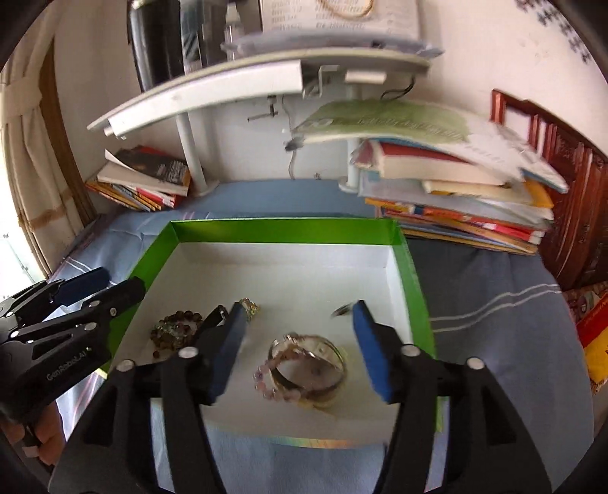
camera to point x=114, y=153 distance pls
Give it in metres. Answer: around 0.490 m
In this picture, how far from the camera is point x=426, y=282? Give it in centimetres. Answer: around 24.4 cm
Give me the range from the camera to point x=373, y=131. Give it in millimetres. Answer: around 197 mm
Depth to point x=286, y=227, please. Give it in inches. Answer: around 10.0 in
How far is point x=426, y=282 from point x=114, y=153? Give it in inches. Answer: around 31.8 in
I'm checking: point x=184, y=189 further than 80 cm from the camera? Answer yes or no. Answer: no
